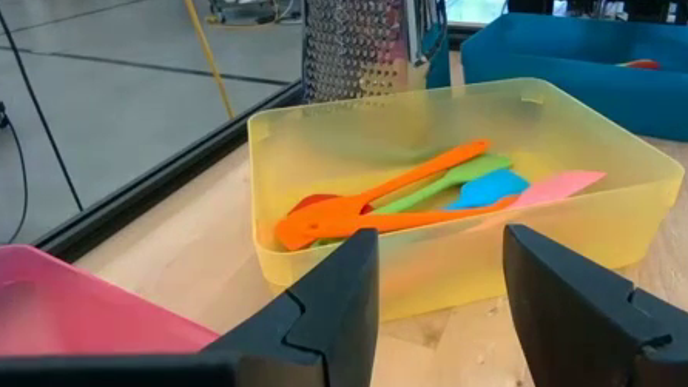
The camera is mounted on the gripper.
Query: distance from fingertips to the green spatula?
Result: 0.317 m
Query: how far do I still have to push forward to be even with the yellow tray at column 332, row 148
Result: 0.294 m
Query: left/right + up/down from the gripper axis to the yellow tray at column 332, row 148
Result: left: 0.059 m, then down: 0.080 m
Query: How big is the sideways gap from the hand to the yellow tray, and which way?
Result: left: 0.059 m
